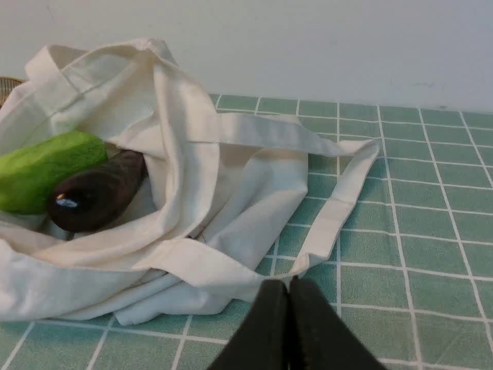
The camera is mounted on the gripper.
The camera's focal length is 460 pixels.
<question>Tell me if the eggplant would slide into a 4 in opening without touching the sides.</question>
<answer>Yes.</answer>
<question>Kindly provide the distance between the bag at [181, 169] and the gourd at [40, 169]. A rough figure will do.</question>
<answer>4 in.</answer>
